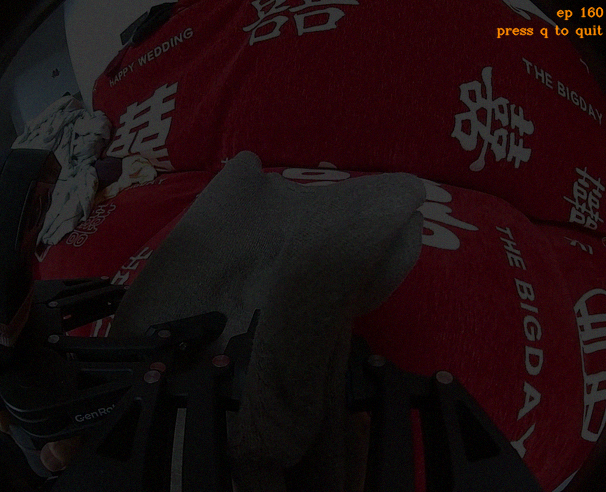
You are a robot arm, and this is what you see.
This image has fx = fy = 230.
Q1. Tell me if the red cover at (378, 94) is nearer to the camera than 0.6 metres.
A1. yes

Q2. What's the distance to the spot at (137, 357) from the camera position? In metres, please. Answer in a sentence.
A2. The distance from the camera to the spot at (137, 357) is 0.081 metres.

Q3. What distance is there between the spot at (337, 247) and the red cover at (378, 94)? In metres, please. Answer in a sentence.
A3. As the crow flies, the spot at (337, 247) to the red cover at (378, 94) is 0.369 metres.

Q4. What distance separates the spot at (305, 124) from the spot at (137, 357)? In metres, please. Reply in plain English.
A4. Straight-line distance, the spot at (305, 124) to the spot at (137, 357): 0.435 metres.

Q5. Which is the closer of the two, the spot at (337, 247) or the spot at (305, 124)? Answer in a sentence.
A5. When the spot at (337, 247) and the spot at (305, 124) are compared by distance to the camera, the closer is the spot at (337, 247).

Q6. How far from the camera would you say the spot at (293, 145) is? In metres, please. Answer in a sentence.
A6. Looking through the camera, the spot at (293, 145) is about 0.431 metres away.

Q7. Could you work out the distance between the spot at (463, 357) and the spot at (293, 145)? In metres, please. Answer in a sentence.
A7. The real-world distance between the spot at (463, 357) and the spot at (293, 145) is approximately 0.446 metres.

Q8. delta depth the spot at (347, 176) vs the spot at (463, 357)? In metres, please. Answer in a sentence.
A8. With the spot at (463, 357) set to zero depth, the spot at (347, 176) sits at 0.267 metres.

